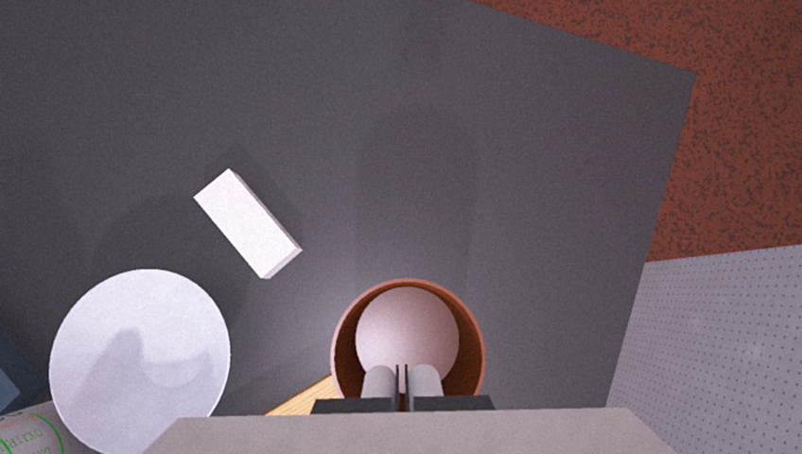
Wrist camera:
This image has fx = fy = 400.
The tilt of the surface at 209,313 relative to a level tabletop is 50°.
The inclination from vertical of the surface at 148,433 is 40°.
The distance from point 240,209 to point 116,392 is 14 cm.
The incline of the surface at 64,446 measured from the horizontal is 90°.
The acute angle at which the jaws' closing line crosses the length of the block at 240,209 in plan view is 49°.
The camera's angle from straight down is 9°.
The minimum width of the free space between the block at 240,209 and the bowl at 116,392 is 3 cm.
